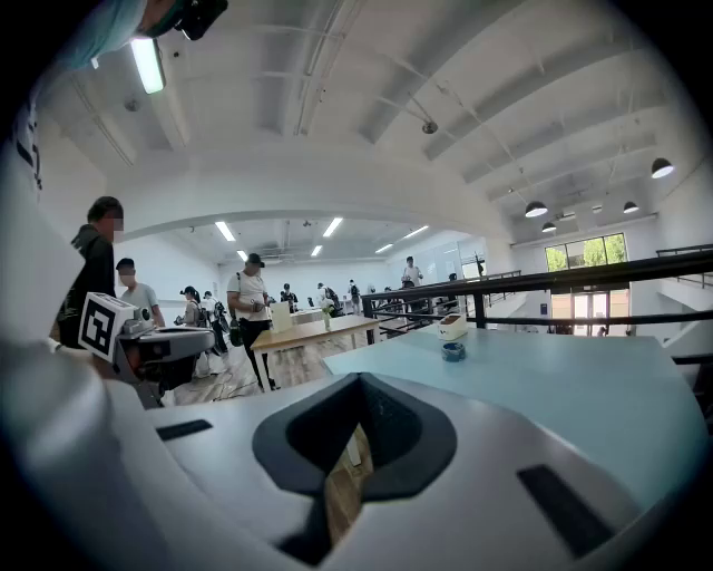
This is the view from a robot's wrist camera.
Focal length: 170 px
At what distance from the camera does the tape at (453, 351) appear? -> 2 ft.
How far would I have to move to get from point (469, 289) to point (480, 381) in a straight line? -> About 2 ft, straight-line.
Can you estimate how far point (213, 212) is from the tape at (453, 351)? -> 8 ft or so.
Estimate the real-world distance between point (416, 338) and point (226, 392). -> That's roughly 8 ft.
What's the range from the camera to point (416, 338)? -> Around 3 ft.
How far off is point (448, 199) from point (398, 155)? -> About 5 ft.
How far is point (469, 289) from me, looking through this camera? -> 3 ft or so.
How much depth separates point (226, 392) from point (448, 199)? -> Looks like 6 ft.
